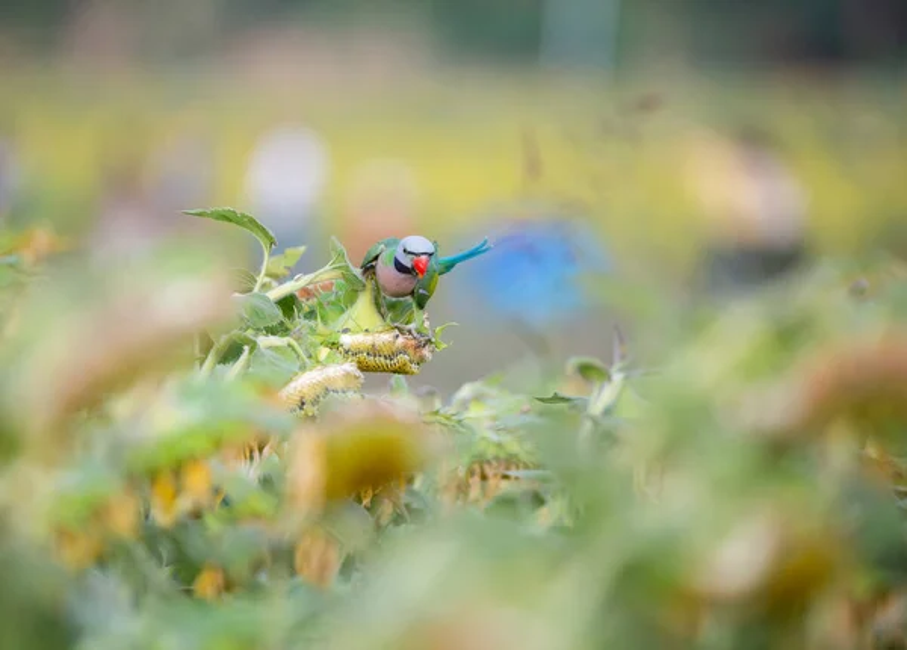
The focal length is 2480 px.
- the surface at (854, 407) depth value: 2.4 m.
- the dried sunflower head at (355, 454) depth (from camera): 2.6 m.
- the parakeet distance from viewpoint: 3.9 m.
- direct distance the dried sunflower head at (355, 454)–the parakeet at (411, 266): 1.3 m.
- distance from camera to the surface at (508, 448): 3.2 m.
